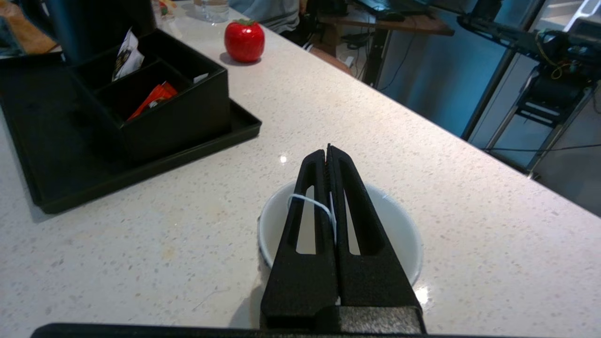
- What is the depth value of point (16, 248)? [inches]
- About 9.7in
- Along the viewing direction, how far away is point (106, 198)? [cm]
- About 29.5cm
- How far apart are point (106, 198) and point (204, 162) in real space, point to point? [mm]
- About 103mm
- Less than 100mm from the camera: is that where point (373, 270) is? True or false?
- True
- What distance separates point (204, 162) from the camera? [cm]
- About 34.9cm
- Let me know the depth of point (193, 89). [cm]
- About 30.6cm
